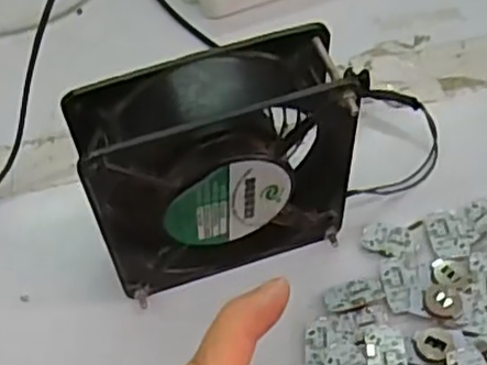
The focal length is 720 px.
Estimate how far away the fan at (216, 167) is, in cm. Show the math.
Edge pixels: (85, 195), (359, 100)
Real span ≈ 13.7 cm
Span in pixels = √((359 − 85)² + (195 − 100)²) = 290 px
Depth = focal length × real span / span in pixels = 720 × 13.7 / 290 = 34.0 cm
